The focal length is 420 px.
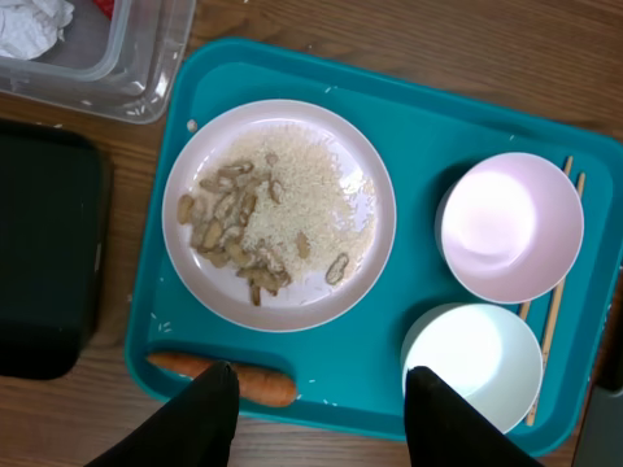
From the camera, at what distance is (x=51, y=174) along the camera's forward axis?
341 mm

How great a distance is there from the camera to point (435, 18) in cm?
35.5

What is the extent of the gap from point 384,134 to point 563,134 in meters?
0.157

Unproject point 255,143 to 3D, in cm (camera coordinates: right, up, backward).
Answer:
(-4.6, 7.4, -34.6)

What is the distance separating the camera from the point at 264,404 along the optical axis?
0.350 metres

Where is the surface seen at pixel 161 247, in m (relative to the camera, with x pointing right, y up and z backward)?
(-0.123, -0.011, -0.351)

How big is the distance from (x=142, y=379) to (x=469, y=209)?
0.312m

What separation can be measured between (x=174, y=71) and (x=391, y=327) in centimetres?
28.1

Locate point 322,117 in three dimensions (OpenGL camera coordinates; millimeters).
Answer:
(9, 94, -340)

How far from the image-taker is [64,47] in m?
0.332

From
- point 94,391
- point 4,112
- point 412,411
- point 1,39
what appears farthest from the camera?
point 94,391

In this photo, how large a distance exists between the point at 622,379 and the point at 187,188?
16.71 inches

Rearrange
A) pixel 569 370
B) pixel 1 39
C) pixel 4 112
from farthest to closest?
pixel 569 370 → pixel 4 112 → pixel 1 39

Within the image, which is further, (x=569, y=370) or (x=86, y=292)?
(x=569, y=370)

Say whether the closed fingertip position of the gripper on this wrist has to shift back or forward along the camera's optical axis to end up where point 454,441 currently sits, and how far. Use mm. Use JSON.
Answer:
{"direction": "back", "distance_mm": 32}

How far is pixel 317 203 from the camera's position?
13.81 inches

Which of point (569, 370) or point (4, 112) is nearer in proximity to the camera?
point (4, 112)

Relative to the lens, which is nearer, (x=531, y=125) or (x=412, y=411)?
(x=412, y=411)

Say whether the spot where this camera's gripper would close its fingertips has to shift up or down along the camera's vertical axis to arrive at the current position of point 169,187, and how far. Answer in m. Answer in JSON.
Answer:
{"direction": "up", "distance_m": 0.070}

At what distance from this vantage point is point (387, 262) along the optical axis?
370 millimetres

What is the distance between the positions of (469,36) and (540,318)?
0.264 m

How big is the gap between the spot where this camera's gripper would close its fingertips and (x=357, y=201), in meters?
0.271

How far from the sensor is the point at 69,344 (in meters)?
0.355

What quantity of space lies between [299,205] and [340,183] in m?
0.040

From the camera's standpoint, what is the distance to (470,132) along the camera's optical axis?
36.5 centimetres

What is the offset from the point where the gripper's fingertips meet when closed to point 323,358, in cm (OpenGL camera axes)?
(0.9, -7.7, -28.0)

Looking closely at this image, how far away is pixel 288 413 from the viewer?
14.43 inches
